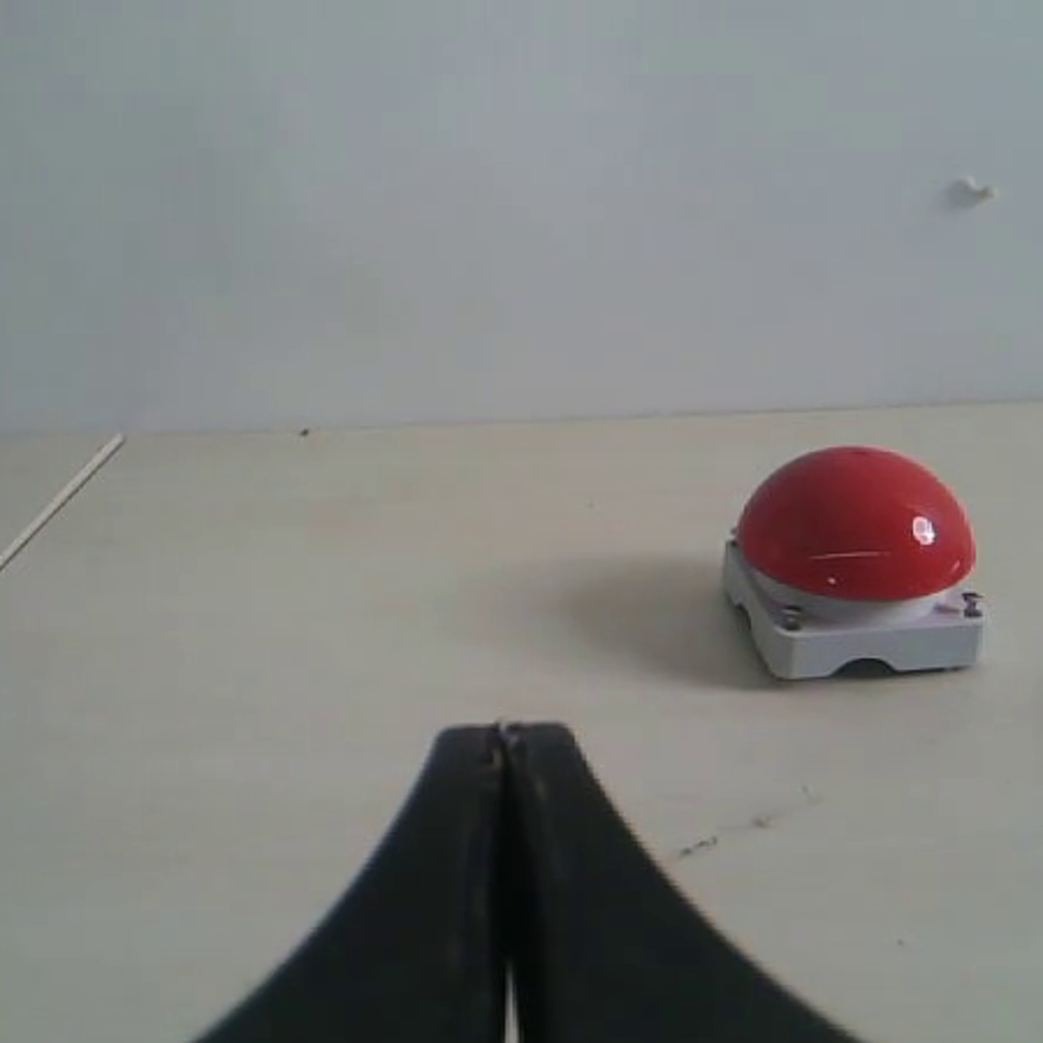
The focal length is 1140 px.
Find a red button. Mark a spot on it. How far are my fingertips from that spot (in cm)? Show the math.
Where the fingertips would meet: at (505, 808), depth: about 12.0 cm
Red button: at (847, 522), depth: about 44.4 cm
Forward = object depth - fingertip depth = 44.4 - 12.0 = 32.4 cm
Right of the fingertips: about 13.7 cm
Down from the fingertips: about -2.5 cm
Distance = sqrt(forward^2 + right^2 + down^2) = sqrt(32.4^2 + 13.7^2 + (-2.5)^2) = 35.3 cm
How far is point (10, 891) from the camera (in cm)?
39.8
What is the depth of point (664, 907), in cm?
8.1
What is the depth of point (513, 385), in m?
0.706
